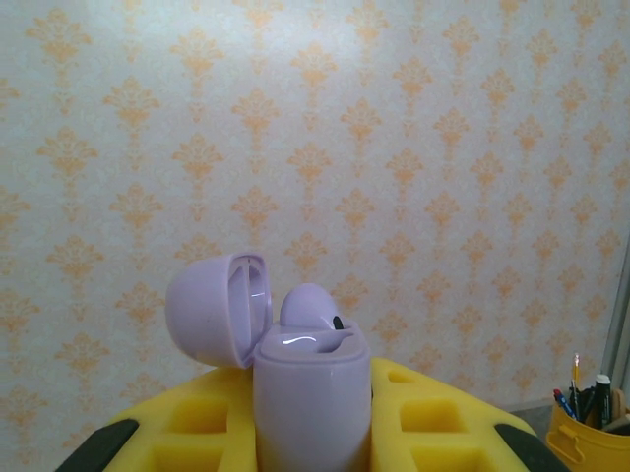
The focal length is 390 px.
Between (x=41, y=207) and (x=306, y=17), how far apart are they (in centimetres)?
39.0

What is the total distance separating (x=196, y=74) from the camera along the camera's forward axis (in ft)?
1.503

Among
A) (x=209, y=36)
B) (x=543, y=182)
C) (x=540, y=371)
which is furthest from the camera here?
(x=540, y=371)

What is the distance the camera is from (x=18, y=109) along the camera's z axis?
1.366 feet

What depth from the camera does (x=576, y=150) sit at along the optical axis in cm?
63.7

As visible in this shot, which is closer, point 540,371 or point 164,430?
point 164,430

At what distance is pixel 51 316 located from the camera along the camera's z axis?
1.525ft

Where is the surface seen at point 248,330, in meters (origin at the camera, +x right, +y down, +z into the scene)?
(-0.012, 0.018, 0.076)

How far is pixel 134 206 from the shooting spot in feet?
1.534

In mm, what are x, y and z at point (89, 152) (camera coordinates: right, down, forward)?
(-255, -97, 443)

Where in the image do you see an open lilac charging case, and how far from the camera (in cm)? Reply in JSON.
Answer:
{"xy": [310, 388], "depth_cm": 5.8}

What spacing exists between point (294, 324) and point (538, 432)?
721mm

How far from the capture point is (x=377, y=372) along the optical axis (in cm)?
8.0

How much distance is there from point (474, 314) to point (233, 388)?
649 mm

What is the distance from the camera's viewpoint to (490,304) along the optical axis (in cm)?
65.0

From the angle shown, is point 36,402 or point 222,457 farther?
point 36,402

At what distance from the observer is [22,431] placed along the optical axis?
48.0 cm

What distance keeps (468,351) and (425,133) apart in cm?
37.4
